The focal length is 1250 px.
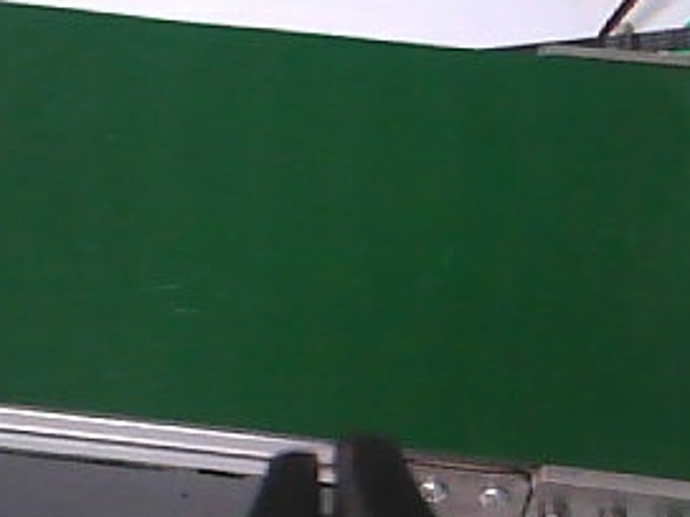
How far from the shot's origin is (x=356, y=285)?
0.343 m

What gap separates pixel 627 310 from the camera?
0.342 meters

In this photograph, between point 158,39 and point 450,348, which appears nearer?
point 450,348

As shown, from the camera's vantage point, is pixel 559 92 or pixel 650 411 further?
pixel 559 92

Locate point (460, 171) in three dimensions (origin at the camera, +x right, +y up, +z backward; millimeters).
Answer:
(34, 26, -369)

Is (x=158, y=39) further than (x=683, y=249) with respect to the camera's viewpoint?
Yes

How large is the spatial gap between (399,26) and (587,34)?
76 millimetres

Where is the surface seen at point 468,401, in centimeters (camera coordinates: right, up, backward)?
(3.2, -3.7, -32.3)

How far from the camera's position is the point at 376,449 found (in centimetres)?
11.0

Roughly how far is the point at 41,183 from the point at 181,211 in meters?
0.042

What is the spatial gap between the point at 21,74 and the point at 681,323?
209 mm

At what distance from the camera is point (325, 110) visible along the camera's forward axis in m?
0.381

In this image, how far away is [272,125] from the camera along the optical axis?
0.377 metres

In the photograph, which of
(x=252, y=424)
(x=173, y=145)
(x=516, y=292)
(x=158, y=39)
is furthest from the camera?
(x=158, y=39)

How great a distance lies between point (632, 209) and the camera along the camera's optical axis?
0.364 metres

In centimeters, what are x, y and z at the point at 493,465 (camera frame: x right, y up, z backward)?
(3.7, -5.1, -31.3)

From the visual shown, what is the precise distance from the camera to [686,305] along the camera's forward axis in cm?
34.4

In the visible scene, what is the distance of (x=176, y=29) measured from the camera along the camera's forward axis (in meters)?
0.398

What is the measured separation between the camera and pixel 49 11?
0.400m

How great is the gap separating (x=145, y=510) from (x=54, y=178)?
3.87 inches

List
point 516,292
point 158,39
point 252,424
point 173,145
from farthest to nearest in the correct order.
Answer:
point 158,39 → point 173,145 → point 516,292 → point 252,424

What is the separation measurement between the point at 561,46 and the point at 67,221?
0.170m

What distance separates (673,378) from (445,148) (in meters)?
0.096
